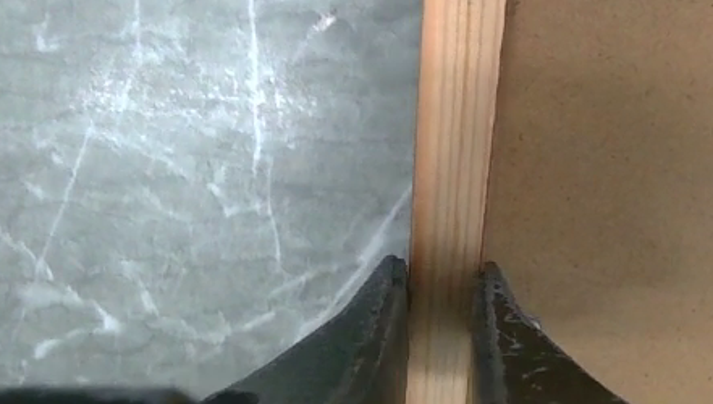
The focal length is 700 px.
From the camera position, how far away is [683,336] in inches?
6.31

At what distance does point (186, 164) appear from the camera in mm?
162

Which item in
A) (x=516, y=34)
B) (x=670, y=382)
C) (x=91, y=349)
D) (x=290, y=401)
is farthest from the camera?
(x=91, y=349)

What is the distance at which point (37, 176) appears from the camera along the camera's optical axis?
0.166m

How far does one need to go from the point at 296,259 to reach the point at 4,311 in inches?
2.86

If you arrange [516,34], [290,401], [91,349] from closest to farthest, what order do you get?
[290,401] → [516,34] → [91,349]

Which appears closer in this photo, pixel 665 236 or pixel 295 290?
pixel 665 236

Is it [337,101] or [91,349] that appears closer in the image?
[337,101]

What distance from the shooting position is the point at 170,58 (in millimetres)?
151

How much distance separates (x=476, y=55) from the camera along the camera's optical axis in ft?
0.414

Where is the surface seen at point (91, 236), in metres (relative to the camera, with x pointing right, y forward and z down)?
(-0.060, 0.172, 0.008)

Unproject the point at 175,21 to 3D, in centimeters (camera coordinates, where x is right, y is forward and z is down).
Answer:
(-3.6, 14.8, -3.6)

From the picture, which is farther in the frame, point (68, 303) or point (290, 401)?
point (68, 303)

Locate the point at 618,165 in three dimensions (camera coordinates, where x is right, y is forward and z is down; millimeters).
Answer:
(57, 146, -8)

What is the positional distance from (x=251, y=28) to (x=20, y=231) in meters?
0.074

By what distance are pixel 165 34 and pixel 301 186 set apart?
42 millimetres

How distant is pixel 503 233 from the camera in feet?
0.506

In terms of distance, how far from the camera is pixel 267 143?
0.158 meters

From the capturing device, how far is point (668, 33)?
0.437 ft

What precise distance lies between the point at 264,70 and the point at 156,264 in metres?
0.056

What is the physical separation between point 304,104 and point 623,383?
0.103 meters

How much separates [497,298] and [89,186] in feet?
0.323

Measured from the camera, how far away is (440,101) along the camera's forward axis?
12.9 cm
